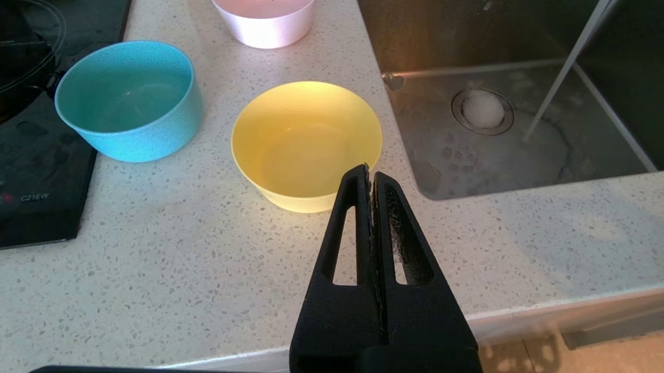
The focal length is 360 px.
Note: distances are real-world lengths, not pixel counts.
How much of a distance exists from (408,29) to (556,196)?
17.27 inches

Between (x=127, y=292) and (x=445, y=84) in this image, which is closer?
(x=127, y=292)

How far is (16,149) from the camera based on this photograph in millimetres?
329

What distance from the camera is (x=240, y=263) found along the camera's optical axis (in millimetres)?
277

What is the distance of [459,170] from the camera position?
22.29 inches

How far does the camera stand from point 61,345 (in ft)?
0.80

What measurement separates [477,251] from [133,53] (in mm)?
364

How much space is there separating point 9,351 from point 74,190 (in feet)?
0.42

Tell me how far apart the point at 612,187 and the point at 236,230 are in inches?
13.18

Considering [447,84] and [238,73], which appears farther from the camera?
[447,84]

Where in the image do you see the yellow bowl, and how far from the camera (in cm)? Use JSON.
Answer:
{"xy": [307, 143], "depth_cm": 33.3}

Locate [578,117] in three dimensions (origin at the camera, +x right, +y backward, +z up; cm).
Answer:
(43.7, -62.7, 12.2)

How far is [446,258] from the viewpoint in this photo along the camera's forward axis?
0.28m

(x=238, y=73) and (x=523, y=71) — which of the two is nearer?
(x=238, y=73)

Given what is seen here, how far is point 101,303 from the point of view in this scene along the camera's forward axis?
0.853 feet

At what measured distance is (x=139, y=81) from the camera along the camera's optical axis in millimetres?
362

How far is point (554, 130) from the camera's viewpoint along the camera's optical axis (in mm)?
612

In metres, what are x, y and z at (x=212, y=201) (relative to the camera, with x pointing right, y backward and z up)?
(-0.103, -0.305, -0.013)
